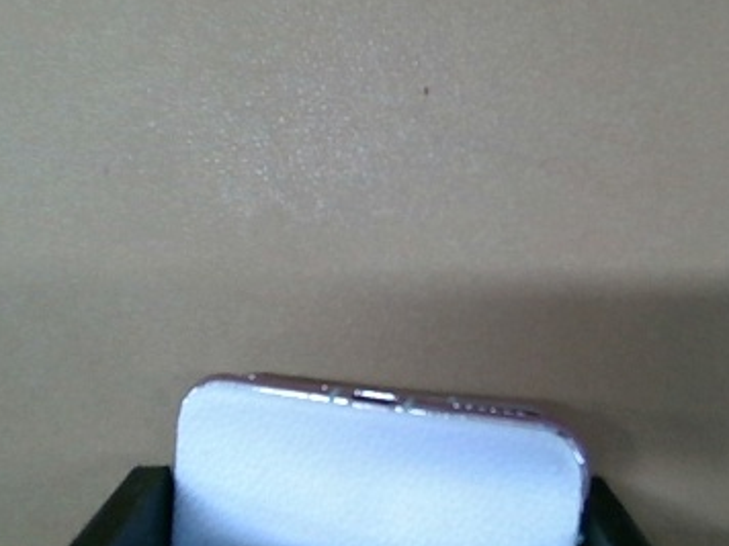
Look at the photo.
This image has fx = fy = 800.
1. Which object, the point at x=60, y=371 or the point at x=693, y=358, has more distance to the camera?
point at x=60, y=371
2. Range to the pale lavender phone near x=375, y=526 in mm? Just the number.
138
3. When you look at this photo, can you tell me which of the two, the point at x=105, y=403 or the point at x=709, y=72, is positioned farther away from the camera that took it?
point at x=105, y=403
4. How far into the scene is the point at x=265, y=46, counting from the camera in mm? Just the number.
158
